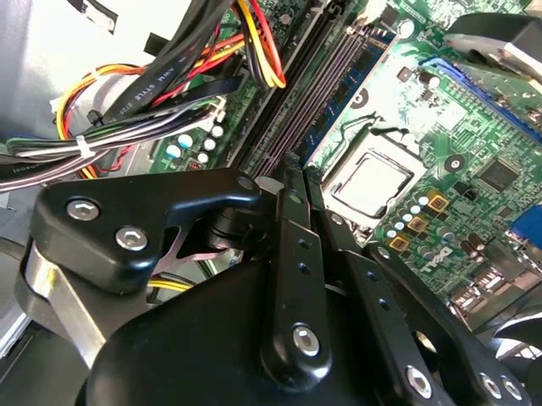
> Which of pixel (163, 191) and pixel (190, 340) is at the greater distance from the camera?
Probably pixel (163, 191).
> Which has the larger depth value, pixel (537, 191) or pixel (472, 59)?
The more distant is pixel (537, 191).
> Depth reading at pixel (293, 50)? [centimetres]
It's 14.2 cm away.
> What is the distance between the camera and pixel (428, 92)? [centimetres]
Somewhere near 17.6 cm.
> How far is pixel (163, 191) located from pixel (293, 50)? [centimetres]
That's roughly 8.9 cm.
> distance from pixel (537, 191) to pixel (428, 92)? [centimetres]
approx 10.5 cm
